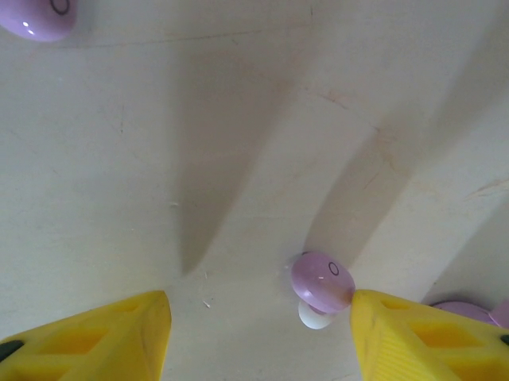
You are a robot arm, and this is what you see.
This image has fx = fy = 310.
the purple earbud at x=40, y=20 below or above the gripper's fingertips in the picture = above
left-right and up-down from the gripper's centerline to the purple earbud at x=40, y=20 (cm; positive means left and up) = [+4.2, +7.6]
